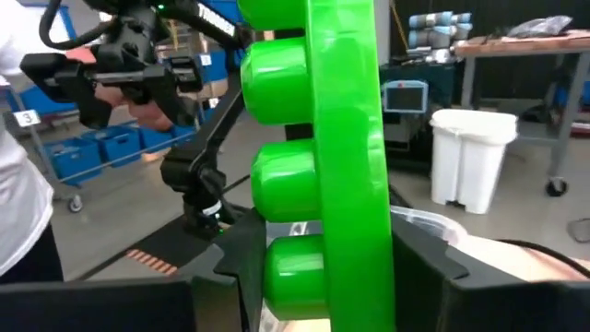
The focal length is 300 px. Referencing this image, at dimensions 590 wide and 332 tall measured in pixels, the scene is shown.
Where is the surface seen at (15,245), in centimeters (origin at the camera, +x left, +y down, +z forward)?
(49.7, 13.9, 52.3)

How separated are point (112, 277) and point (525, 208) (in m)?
2.570

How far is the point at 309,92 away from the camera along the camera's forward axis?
0.089 metres

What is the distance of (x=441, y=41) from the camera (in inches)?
81.59

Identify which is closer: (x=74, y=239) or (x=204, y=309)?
(x=204, y=309)

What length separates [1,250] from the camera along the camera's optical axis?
500 mm

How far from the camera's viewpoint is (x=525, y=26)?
2091mm

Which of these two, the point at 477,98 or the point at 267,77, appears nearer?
the point at 267,77

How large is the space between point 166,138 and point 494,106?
10.228ft

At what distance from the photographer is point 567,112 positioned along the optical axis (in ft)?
5.934

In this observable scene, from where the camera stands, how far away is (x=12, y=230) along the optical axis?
51.4 cm

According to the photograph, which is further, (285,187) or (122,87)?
(122,87)

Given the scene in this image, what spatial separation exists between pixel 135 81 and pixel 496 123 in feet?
6.482

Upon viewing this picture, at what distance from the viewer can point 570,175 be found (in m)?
2.234

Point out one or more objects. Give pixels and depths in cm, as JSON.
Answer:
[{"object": "long green block", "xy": [317, 166], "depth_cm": 8.2}, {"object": "white bin", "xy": [473, 158], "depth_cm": 179.8}]

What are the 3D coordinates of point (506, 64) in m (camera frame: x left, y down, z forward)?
(-2.130, -1.046, 2.992)

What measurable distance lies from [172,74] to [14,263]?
19.15 inches

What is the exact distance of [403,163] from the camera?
2.474 m
